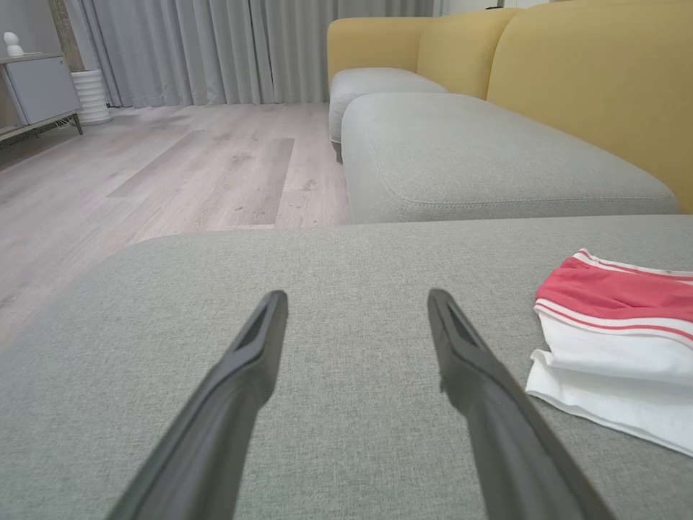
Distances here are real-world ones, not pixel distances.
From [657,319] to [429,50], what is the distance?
2.425 metres

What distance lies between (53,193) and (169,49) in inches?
88.49

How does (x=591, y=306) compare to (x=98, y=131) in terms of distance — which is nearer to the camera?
(x=591, y=306)

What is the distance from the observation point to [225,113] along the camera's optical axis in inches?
118.84

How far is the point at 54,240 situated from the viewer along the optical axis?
3.825 feet

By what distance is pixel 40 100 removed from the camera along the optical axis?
202.1 cm

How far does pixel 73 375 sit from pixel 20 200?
1.737 m

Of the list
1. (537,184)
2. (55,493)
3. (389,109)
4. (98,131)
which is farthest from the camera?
(98,131)

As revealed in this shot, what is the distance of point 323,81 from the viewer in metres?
3.348

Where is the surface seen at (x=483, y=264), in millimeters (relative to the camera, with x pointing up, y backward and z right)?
(-4, -319, 126)

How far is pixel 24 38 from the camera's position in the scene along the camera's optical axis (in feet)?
7.444

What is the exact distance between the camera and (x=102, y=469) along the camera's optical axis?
0.579 feet

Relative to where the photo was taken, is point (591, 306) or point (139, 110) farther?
point (139, 110)

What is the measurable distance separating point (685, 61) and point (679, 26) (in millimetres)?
79

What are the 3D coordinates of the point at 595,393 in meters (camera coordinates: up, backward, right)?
(-0.077, -0.192, 0.144)

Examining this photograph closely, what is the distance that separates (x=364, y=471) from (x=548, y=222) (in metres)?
0.368

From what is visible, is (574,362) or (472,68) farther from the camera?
(472,68)

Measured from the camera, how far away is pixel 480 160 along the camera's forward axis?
648mm

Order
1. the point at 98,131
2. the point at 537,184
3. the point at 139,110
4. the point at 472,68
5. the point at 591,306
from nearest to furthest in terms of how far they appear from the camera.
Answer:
1. the point at 591,306
2. the point at 537,184
3. the point at 472,68
4. the point at 98,131
5. the point at 139,110

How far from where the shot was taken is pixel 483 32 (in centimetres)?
150.1

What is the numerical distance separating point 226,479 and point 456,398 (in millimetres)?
52

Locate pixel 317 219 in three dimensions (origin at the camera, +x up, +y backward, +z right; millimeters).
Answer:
(142, -1264, -100)

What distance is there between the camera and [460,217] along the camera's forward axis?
56.7 centimetres
